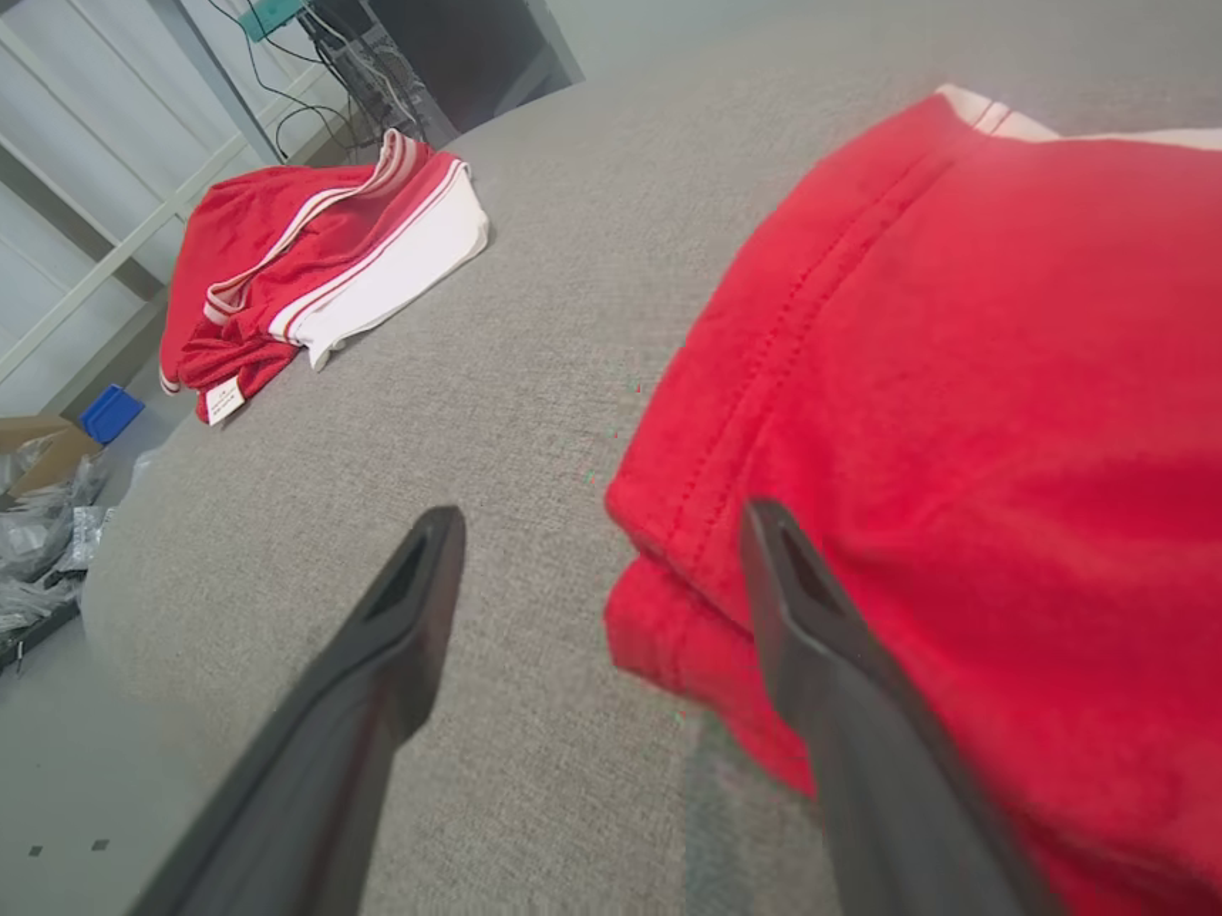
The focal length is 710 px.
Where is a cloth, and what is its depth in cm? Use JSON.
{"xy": [319, 245], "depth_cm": 43.6}
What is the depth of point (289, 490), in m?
0.317
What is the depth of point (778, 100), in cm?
33.3
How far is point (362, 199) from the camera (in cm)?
45.7
